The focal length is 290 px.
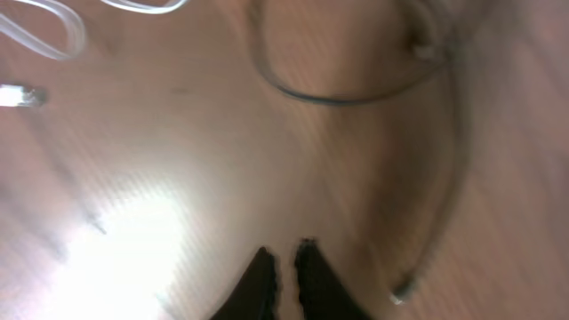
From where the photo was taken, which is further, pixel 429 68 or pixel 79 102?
pixel 429 68

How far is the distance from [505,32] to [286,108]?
245 mm

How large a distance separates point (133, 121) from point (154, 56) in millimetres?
61

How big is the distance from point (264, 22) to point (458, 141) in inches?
9.02

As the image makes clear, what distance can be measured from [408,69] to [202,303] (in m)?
0.305

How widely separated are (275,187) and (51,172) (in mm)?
198

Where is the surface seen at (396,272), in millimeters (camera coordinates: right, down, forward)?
(115, 117, 299)

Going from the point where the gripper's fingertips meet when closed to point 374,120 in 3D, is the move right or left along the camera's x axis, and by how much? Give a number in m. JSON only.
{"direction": "right", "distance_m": 0.088}

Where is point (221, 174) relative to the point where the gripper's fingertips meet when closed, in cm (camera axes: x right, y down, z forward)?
(-5.9, -2.0, 17.5)

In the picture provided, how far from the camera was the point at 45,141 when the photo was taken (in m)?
0.248

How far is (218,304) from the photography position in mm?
277

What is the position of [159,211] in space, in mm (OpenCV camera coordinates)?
(-117, 47, 265)

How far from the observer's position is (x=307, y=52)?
0.273 metres

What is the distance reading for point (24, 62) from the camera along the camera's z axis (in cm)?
24.2

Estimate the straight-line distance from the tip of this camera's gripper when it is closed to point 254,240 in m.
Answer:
0.190

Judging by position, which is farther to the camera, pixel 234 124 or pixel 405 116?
pixel 405 116

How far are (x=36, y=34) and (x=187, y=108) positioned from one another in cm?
13.7

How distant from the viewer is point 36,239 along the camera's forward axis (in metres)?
0.252

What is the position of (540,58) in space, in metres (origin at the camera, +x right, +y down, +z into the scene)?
(0.270, -0.109, 0.305)

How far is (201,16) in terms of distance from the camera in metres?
0.258

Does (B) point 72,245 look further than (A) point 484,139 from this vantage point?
No

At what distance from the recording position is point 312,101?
277 millimetres

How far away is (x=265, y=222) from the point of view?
278 millimetres

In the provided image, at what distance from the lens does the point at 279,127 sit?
10.79 inches

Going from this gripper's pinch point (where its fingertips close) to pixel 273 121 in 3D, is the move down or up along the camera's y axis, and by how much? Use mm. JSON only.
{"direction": "up", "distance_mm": 71}
